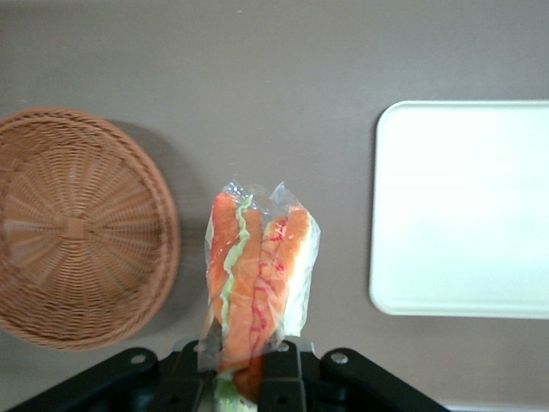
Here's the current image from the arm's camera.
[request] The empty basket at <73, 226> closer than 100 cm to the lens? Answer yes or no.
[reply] yes
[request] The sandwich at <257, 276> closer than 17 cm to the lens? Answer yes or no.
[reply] yes
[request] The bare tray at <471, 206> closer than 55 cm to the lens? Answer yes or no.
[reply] yes
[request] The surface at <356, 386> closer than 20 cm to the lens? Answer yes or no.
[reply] yes
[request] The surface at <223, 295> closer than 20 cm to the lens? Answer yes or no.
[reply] yes
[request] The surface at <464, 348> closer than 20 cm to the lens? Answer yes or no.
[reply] no
